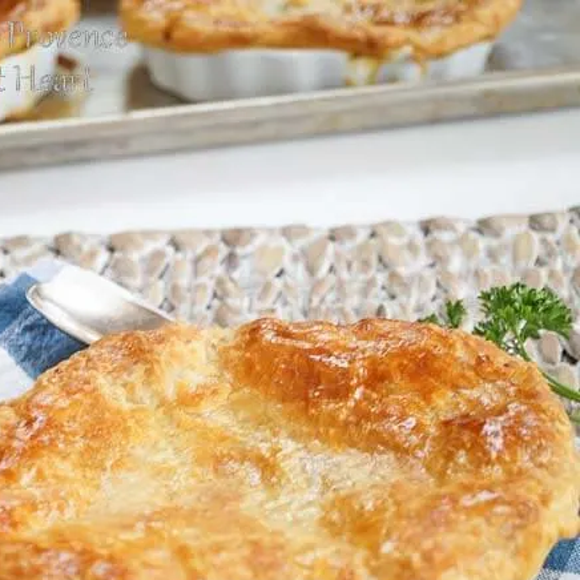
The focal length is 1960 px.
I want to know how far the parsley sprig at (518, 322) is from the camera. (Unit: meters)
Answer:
Looks like 0.582 meters.
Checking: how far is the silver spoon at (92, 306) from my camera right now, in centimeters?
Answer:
Roughly 61.9 centimeters.
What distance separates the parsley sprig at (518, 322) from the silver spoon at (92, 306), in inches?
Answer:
~5.3 inches
